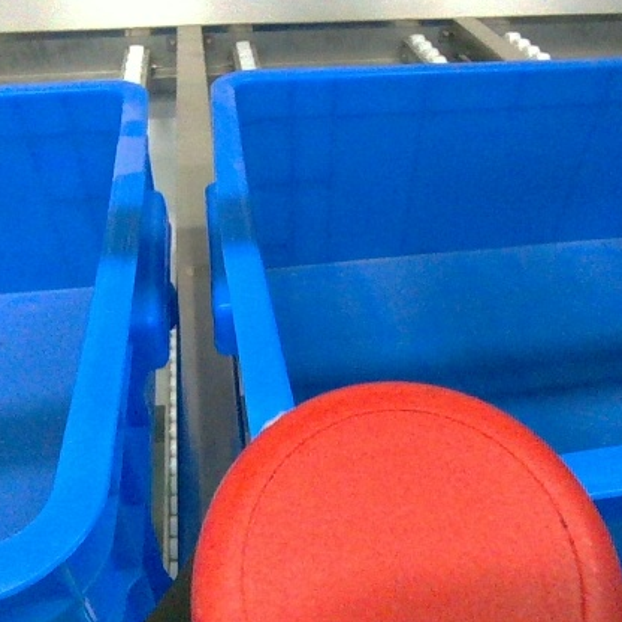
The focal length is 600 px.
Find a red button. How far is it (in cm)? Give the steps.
Position in the image: (411, 533)
Edges: (205, 521), (603, 521)
Apparent size = 603 - 205 = 398 px
Actual size ≈ 4.8 cm
Distance from the camera = focal length × actual size / apparent size = 600 × 4.8 / 398 = 7.2 cm
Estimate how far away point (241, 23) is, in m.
0.975
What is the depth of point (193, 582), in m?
0.071
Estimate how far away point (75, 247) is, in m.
0.438
